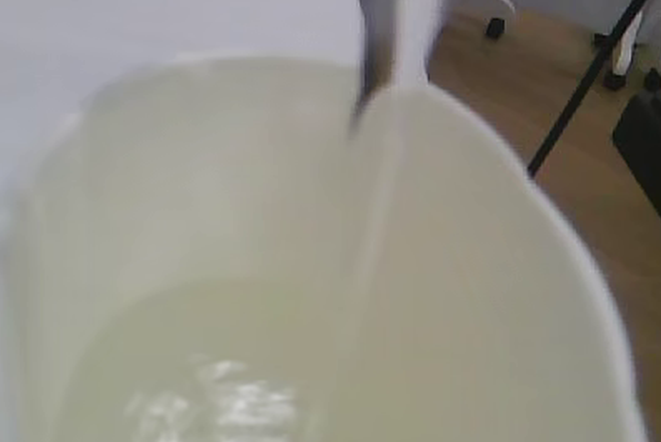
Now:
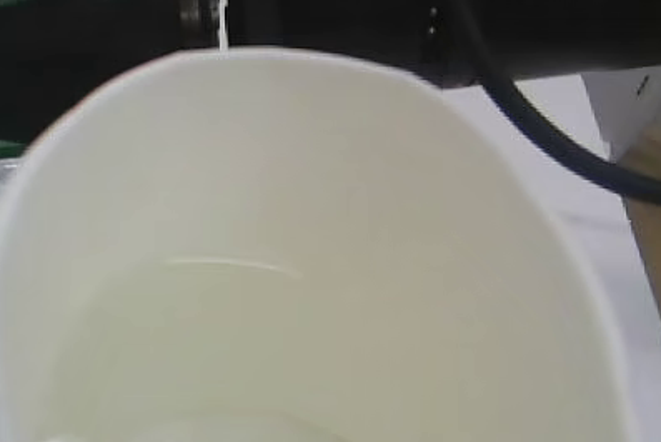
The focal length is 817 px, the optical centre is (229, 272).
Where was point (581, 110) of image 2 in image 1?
out of view
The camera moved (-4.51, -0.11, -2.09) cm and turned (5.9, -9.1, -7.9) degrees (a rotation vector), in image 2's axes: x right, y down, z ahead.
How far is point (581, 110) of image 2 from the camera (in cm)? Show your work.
Match in image 1: out of view, so can't triangulate
Depth by eye ~ 46.5 cm
